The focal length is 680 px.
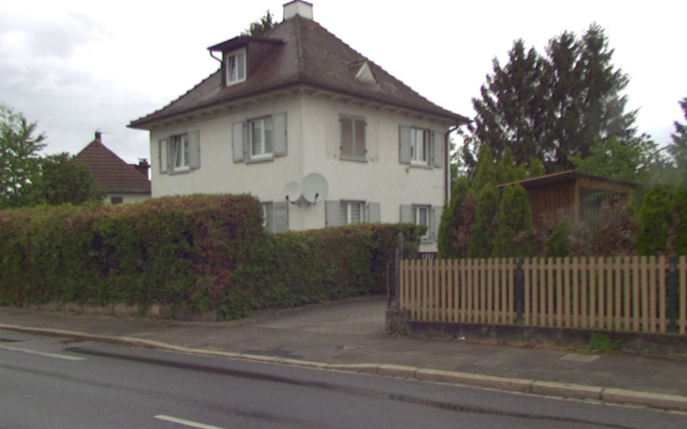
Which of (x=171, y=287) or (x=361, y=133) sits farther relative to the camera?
(x=361, y=133)

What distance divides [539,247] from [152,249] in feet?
26.4

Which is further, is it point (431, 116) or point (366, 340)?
point (431, 116)

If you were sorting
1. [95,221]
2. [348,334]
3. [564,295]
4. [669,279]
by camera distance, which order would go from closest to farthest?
[669,279]
[564,295]
[348,334]
[95,221]

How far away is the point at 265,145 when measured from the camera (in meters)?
21.9

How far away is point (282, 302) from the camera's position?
15.2 meters

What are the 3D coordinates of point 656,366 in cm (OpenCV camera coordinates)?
(365, 175, 820)

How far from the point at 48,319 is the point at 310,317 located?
7313 millimetres

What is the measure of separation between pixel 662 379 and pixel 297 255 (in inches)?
359

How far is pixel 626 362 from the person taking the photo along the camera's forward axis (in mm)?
8458

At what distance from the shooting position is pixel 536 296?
10.1 metres

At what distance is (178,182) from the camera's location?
24.6 metres

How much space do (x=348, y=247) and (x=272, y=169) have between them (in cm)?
517

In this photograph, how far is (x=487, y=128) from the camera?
47628 millimetres

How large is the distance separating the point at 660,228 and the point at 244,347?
6.35 meters

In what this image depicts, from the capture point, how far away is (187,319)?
14.2 meters

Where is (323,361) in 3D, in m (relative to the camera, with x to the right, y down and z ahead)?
(-0.30, 2.03, 9.54)

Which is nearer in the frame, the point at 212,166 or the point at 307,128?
the point at 307,128

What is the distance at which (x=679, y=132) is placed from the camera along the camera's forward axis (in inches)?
1607

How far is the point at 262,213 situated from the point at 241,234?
2.34ft

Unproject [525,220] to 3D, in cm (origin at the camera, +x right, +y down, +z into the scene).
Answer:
(284, 11, 1098)

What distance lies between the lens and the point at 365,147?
884 inches

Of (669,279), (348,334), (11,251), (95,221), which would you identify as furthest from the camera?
(11,251)
